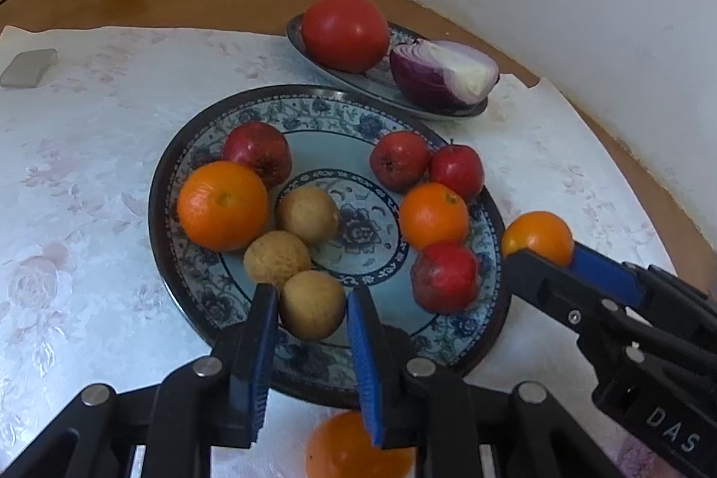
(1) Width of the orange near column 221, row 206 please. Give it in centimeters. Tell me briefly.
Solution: Just about 3.4 centimeters.
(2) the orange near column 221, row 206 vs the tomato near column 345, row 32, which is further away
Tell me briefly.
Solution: Probably the tomato.
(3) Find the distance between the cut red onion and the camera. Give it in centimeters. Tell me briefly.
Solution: 21.4 centimeters from the camera.
